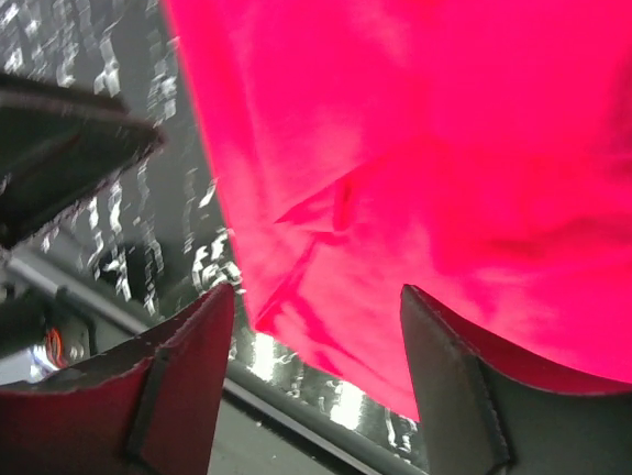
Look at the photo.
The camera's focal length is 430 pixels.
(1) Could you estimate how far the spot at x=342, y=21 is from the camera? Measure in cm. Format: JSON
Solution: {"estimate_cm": 20.7}
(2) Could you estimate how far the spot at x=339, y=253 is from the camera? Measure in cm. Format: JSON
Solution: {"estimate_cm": 25.3}
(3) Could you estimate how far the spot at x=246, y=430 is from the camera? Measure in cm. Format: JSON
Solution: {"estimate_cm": 34.8}
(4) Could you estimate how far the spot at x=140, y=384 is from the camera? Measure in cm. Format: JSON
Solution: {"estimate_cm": 7.2}
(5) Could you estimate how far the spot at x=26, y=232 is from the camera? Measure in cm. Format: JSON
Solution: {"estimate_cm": 17.2}
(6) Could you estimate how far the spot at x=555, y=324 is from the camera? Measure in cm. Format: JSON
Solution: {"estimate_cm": 19.9}
